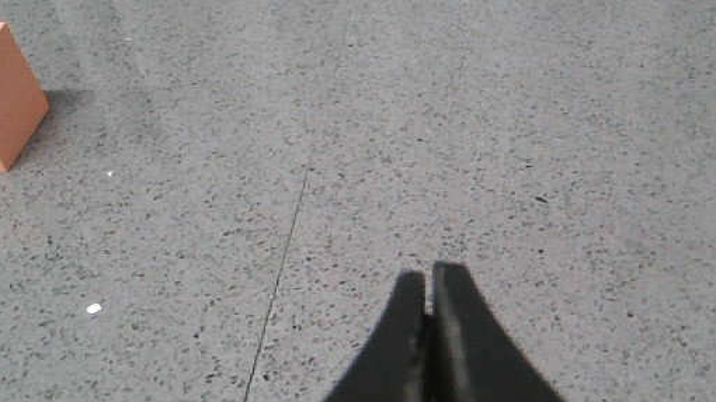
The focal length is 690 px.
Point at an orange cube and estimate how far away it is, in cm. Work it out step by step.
Location: (11, 103)
Edges: (12, 38), (12, 165)
Span in the image = 165 - 38 = 127 px
True span ~ 7.2 cm
Depth = focal length * true span / span in the image = 690 * 7.2 / 127 = 39.1 cm
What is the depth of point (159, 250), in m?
0.334
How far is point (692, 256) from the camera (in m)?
0.314
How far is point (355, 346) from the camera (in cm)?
28.7
